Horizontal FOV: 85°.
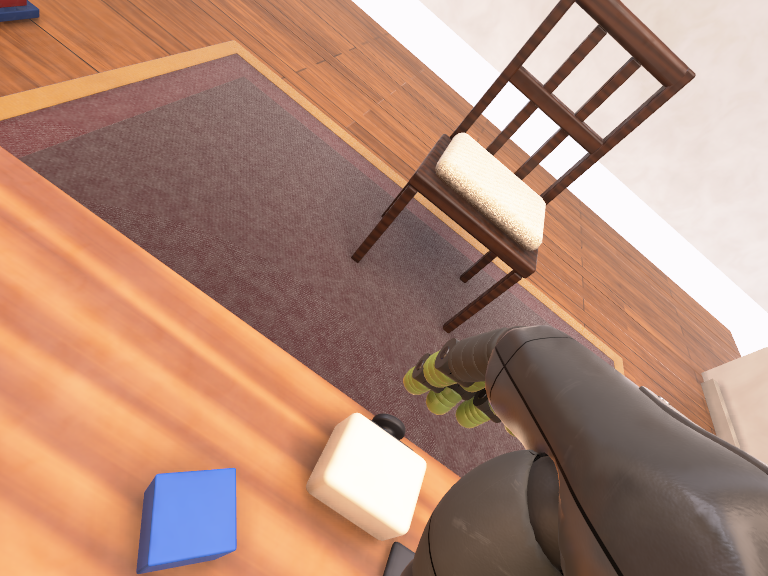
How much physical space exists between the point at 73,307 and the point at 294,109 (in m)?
2.020

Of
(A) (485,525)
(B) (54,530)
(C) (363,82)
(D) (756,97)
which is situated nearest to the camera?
(A) (485,525)

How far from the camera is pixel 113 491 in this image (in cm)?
33.4

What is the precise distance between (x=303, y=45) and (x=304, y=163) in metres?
1.211

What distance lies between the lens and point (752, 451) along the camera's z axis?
2571 millimetres

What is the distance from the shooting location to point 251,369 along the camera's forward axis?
452mm

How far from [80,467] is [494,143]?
1712 mm

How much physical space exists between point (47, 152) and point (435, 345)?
1.477 meters

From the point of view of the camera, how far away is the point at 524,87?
1.553 m

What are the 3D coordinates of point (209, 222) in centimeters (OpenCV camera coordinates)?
(-61.0, -22.9, 146.8)

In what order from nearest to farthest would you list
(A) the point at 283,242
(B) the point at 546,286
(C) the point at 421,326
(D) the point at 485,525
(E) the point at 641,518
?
(E) the point at 641,518
(D) the point at 485,525
(A) the point at 283,242
(C) the point at 421,326
(B) the point at 546,286

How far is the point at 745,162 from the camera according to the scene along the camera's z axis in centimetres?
475.0

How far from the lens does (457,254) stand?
7.290 ft

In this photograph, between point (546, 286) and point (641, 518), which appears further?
point (546, 286)

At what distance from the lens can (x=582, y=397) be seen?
93 millimetres

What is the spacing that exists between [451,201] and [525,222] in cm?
27.8

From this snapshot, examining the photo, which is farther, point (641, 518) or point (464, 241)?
point (464, 241)

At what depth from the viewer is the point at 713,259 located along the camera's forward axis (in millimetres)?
5480

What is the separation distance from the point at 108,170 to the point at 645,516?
1.656 m

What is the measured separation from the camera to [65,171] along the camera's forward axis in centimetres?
128.2

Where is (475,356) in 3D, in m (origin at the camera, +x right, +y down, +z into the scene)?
(0.033, 0.025, 0.154)

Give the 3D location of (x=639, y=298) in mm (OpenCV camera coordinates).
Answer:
(2057, 85, 3380)

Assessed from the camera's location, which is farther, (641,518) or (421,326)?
(421,326)
